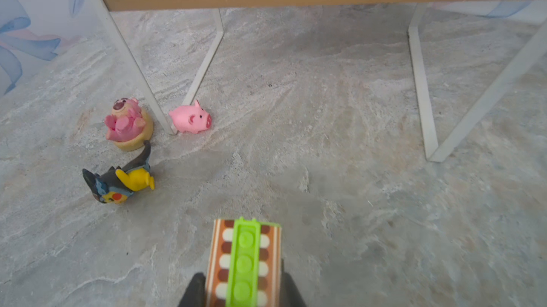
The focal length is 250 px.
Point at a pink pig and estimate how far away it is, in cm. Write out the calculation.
Location: (190, 117)
Endpoints: (175, 127), (206, 111)
Size in the image = sqrt((206 - 175)^2 + (127 - 111)^2) = 35 px
Actual size ≈ 4.1 cm
Distance = focal length * actual size / size in the image = 250 * 4.1 / 35 = 29.3 cm
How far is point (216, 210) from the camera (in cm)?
25.5
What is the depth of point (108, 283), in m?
0.23
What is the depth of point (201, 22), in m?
0.46
